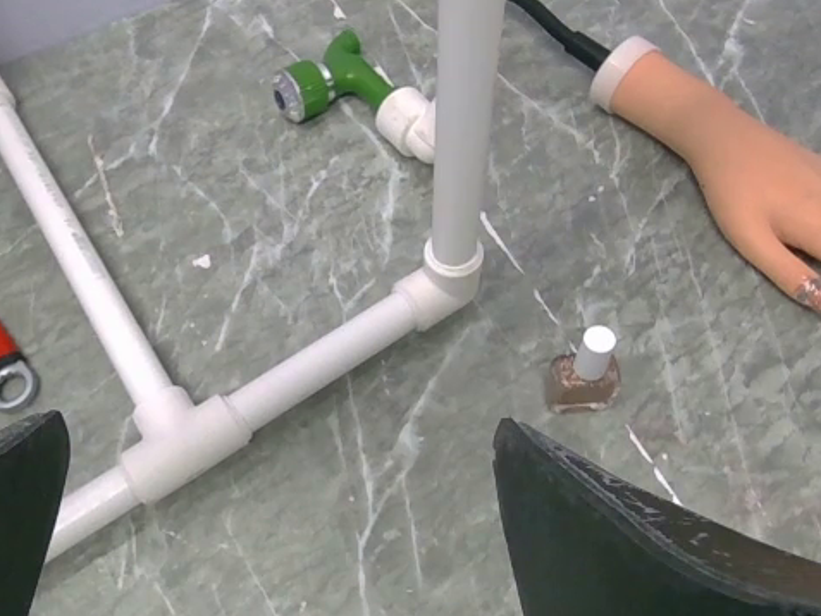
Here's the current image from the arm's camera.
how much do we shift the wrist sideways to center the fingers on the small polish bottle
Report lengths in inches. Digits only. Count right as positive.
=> 5.8
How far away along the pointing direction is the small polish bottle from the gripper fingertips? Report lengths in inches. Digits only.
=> 6.0
